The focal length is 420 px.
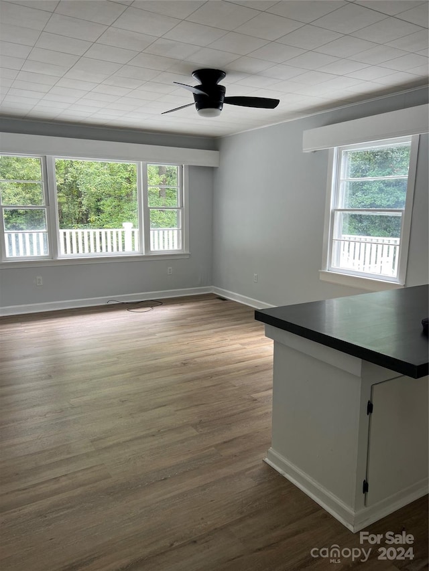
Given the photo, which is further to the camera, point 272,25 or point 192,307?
point 192,307

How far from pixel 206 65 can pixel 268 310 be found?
209 centimetres

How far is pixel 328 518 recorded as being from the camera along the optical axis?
1.86 metres

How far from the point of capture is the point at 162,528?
5.90ft

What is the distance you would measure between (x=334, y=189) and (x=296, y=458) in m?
3.24

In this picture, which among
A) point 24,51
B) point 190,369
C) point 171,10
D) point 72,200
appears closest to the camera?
point 171,10

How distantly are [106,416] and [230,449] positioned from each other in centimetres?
91

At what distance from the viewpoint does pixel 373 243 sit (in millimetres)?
4242

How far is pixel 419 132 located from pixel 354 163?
2.82ft

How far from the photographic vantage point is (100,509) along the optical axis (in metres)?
1.92

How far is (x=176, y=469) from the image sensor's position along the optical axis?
2219mm

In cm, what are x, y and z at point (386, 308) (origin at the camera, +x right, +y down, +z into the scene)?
(91, 12, 219)

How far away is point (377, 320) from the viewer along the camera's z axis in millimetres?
1971

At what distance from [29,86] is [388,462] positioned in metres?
3.94

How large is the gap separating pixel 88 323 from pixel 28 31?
127 inches

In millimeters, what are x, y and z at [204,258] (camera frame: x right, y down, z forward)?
(-158, -437, 6773)

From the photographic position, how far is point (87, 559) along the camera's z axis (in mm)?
1634

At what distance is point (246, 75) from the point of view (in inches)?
133

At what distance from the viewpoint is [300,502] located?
196 cm

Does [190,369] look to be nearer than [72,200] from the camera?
Yes

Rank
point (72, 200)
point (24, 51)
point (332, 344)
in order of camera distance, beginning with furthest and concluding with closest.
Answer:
point (72, 200), point (24, 51), point (332, 344)

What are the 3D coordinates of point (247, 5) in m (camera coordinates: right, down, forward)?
(0.17, -1.49, 2.21)

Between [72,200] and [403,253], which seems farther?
[72,200]
